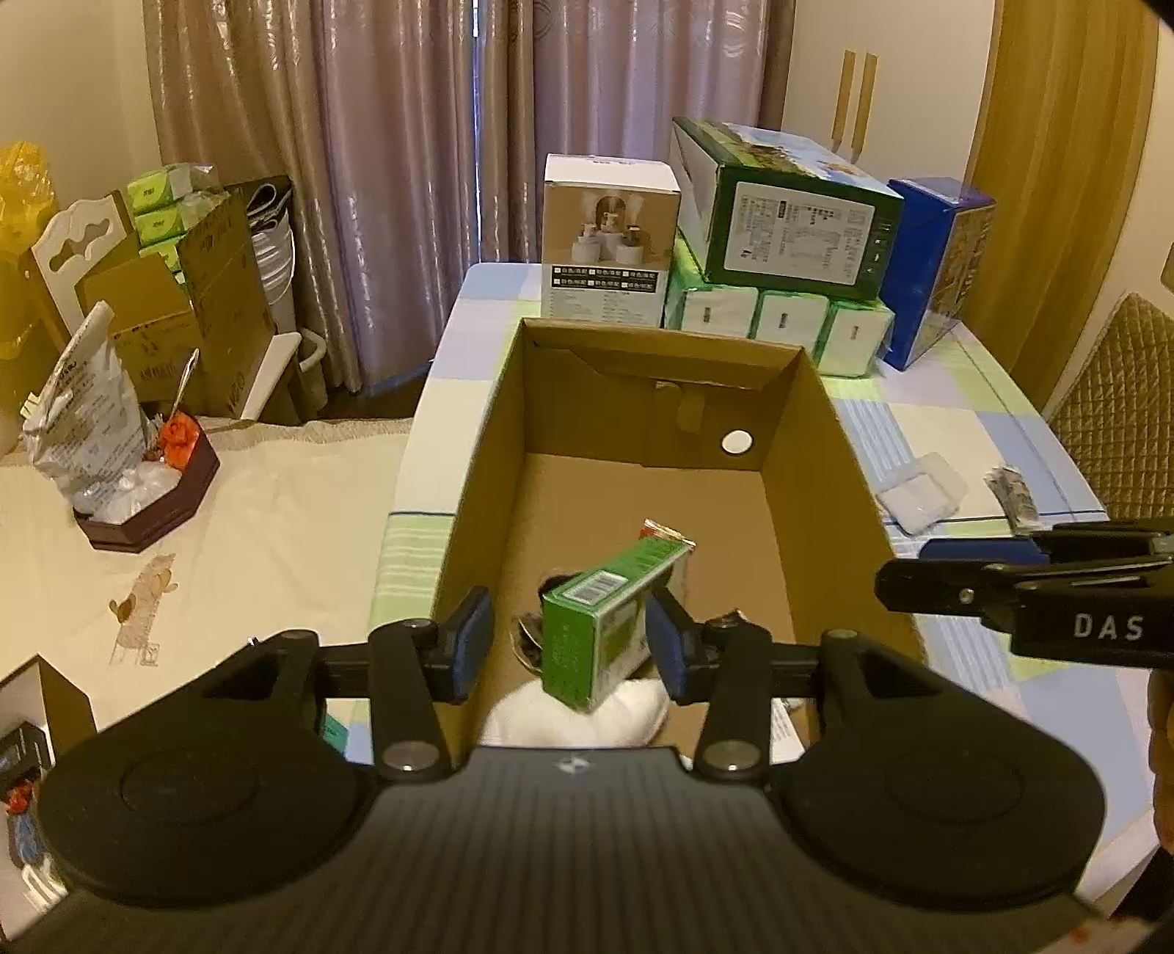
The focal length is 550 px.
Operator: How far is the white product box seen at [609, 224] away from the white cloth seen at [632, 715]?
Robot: 440 mm.
